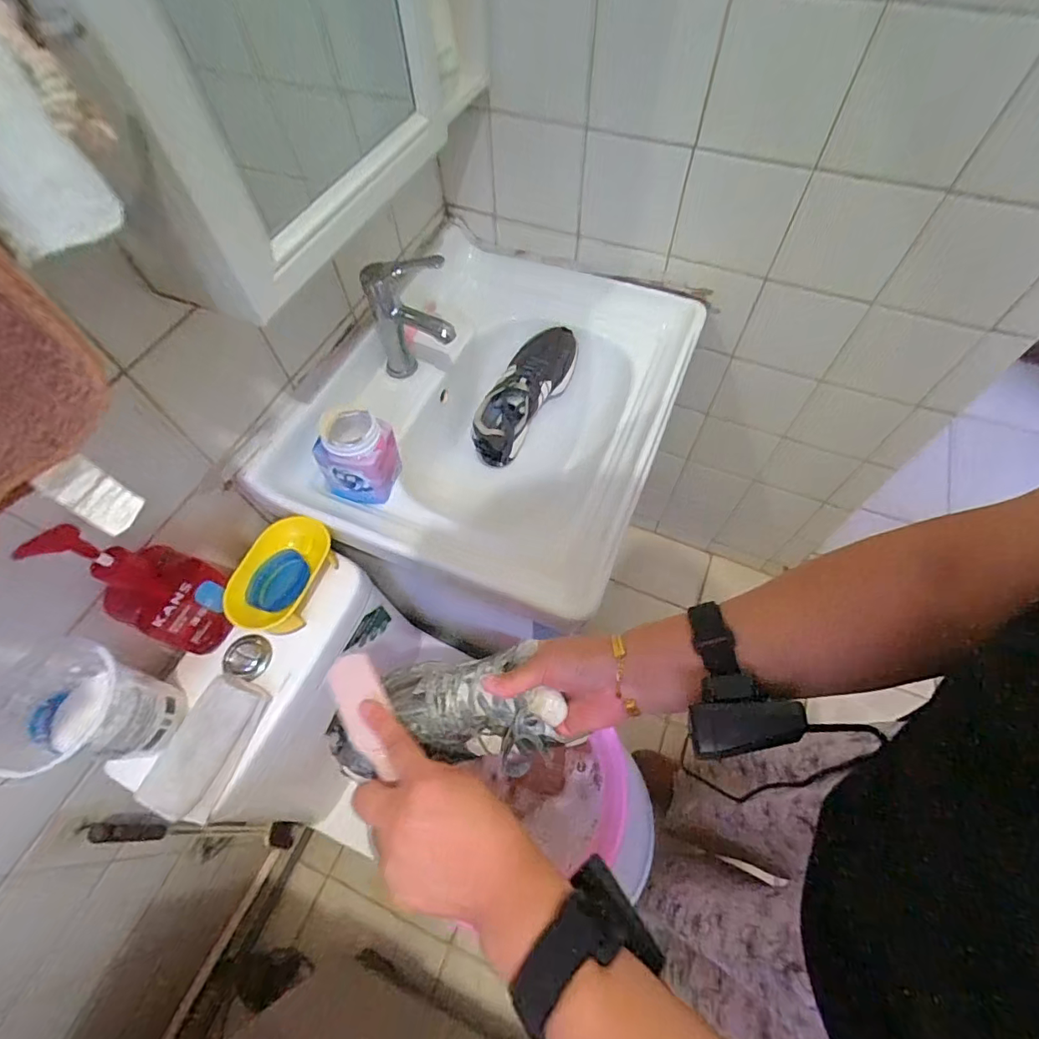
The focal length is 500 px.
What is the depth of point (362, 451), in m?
0.630
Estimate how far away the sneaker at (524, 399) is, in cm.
86.3
